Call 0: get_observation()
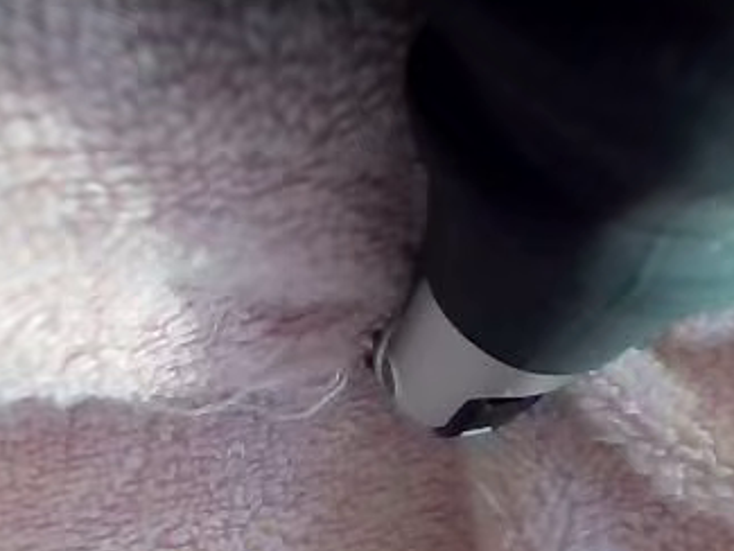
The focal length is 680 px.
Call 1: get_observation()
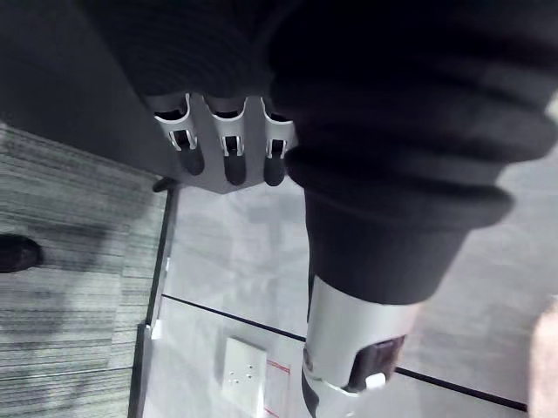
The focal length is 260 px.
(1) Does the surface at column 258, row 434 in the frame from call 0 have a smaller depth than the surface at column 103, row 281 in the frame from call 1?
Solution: Yes.
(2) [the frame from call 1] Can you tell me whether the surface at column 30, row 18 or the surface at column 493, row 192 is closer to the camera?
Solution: The surface at column 493, row 192.
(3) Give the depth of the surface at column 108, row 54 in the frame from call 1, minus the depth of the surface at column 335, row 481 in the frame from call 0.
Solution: 3.3 in.
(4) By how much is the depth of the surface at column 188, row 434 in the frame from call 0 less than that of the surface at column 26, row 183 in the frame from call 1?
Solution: 15.6 in.
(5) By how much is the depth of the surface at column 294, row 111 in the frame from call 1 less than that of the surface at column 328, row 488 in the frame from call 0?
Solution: 1.7 in.
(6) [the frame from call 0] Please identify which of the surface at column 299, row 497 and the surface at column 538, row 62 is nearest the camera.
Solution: The surface at column 538, row 62.
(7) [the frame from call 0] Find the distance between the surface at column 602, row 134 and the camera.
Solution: 2.5 in.
